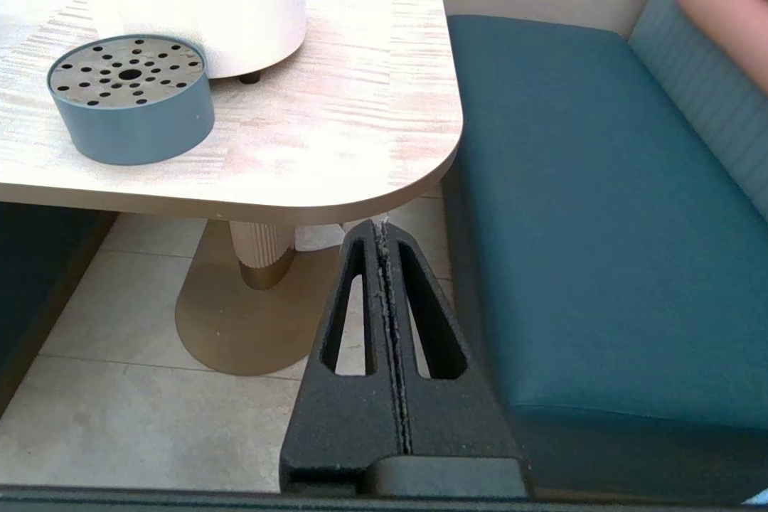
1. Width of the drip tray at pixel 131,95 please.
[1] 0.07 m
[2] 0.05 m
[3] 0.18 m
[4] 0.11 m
4
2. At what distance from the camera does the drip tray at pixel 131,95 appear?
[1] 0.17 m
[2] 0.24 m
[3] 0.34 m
3
